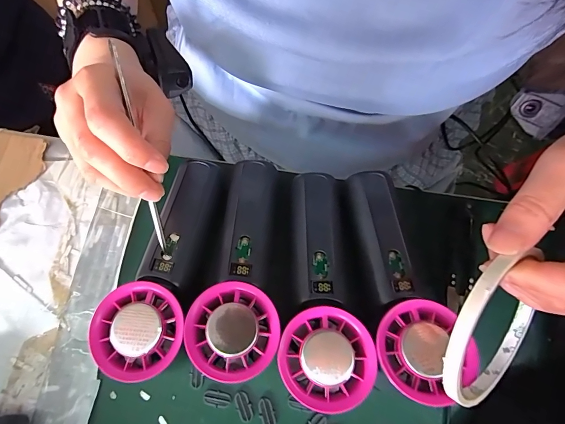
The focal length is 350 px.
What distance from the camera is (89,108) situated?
0.565 ft

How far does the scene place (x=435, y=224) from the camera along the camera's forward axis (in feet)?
0.96

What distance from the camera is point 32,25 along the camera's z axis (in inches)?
18.09

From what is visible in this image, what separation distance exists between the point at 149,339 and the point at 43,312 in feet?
0.37

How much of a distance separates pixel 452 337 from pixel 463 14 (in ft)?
0.50

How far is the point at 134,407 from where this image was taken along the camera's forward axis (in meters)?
0.24

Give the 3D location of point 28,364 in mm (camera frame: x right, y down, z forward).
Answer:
(-185, 112, 241)

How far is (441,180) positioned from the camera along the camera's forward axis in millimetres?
455

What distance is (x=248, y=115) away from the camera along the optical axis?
1.142ft

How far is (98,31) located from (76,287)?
0.19 metres

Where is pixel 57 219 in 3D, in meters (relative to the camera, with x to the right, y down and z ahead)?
(-0.187, 0.006, 0.276)

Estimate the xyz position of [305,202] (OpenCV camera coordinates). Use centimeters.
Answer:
(1.7, -0.7, 26.0)

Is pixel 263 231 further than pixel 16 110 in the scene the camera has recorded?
No

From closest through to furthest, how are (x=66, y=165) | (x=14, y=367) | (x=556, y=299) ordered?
(x=556, y=299) → (x=14, y=367) → (x=66, y=165)

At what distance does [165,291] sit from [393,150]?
260 mm

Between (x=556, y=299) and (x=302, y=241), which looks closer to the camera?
(x=556, y=299)

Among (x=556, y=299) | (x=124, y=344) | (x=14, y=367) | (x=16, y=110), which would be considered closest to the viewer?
(x=556, y=299)

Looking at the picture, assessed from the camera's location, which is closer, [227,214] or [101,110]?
[101,110]

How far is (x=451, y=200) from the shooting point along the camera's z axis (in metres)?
0.29

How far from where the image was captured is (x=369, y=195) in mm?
268

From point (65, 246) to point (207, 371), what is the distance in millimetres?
162

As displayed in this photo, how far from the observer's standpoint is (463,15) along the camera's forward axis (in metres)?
0.18

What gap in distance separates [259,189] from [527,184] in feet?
0.53
